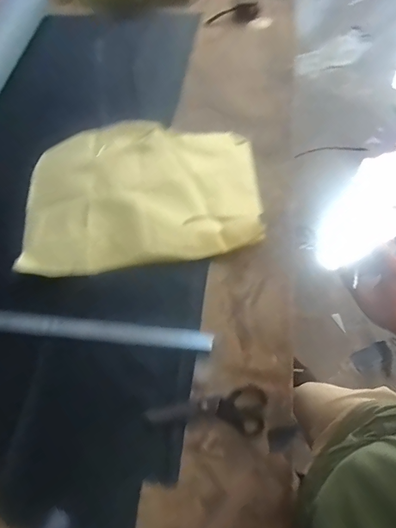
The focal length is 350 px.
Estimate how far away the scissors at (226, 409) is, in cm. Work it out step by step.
Opposite edges: (145, 414), (264, 426)
True size across the view ≈ 19.5 cm
Size in the image = √((264 − 145)² + (426 − 414)²) = 120 px
Depth = focal length × true size / size in the image = 350 × 19.5 / 120 = 56.9 cm
